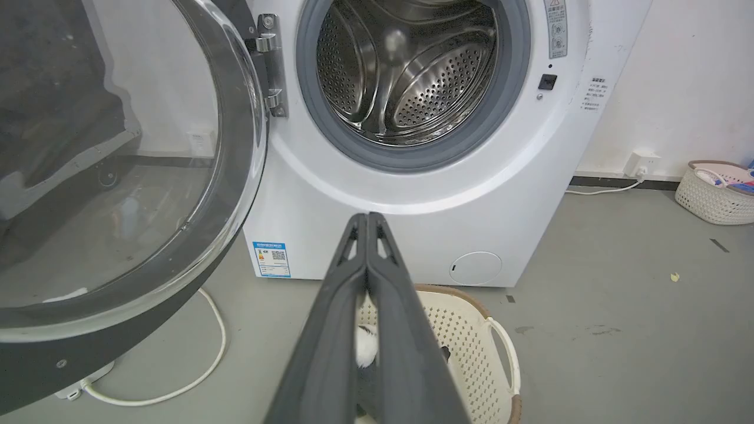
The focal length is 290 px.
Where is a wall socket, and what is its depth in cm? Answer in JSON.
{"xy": [642, 159], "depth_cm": 104.0}
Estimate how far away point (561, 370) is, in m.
0.553
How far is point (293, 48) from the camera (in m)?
0.407
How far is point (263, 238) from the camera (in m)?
0.590
